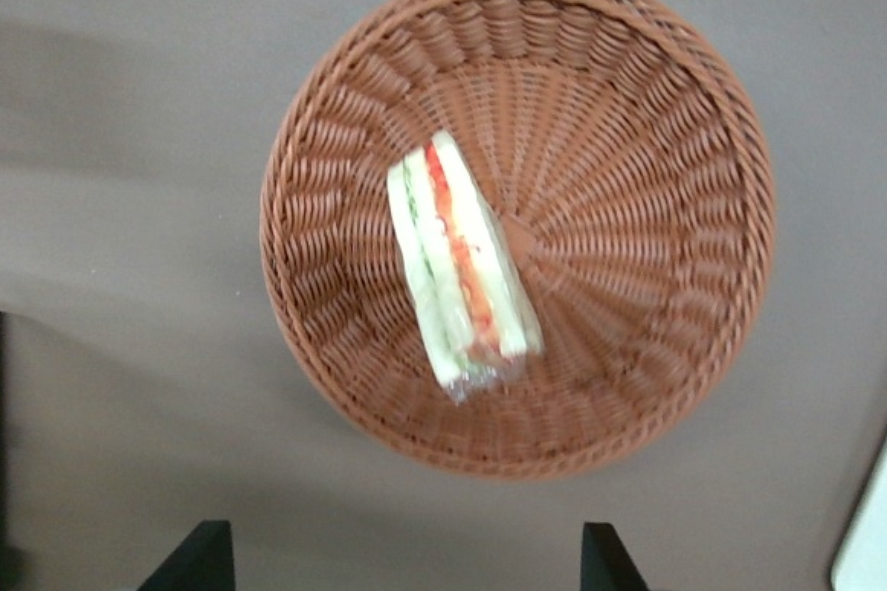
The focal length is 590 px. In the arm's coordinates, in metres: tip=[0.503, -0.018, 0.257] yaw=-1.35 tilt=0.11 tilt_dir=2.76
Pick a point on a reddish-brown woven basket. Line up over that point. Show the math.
Reddish-brown woven basket: pixel (606, 130)
Going straight down, the gripper lands at: (446, 380)
Gap right in the image ≈ 0.091 m
Gap up in the image ≈ 0.123 m
Image right, in the arm's axes = (cos(yaw), sin(yaw)) = (cos(-1.35), sin(-1.35)) = (0.219, -0.976)
Image up, in the arm's axes = (-sin(yaw), cos(yaw)) = (0.976, 0.219)
Move = gap right * image right + gap up * image up = 0.091 * (0.219, -0.976) + 0.123 * (0.976, 0.219) = (0.140, -0.062) m
Target = tip + move = (0.503, -0.018) + (0.140, -0.062) = (0.643, -0.080) m
Distance to move = sqrt(0.140^2 + (-0.062)^2) = 0.153 m
Already lined up (within 0.02 m)? 0.153 >= 0.02, so no
